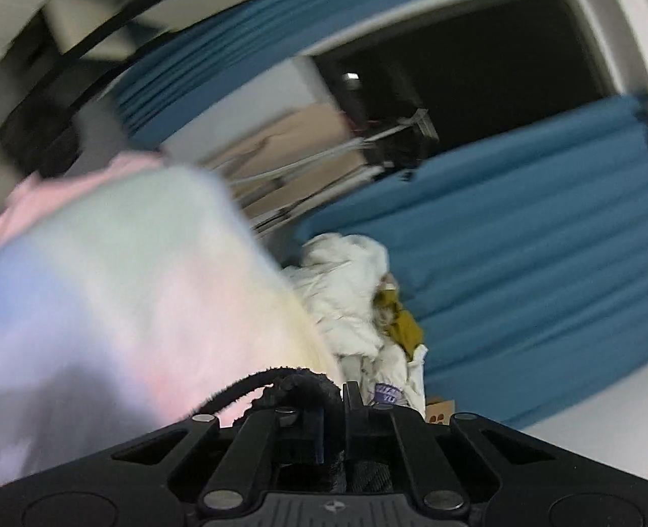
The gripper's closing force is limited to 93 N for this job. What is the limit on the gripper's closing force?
The closing force is limited to 93 N.
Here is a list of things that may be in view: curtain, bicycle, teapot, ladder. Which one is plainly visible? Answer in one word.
Curtain
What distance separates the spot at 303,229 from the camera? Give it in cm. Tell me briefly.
The depth is 171cm.
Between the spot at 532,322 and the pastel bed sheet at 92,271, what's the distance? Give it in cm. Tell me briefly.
203cm or so.
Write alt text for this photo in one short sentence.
A tilted view from a black gripper shows soft pastel fabric in front of a heap of pale cloth and long blue drapes.
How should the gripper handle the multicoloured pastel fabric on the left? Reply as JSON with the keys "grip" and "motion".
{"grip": "pinch a fold gently", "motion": "lift slowly so it does not snag or drag"}
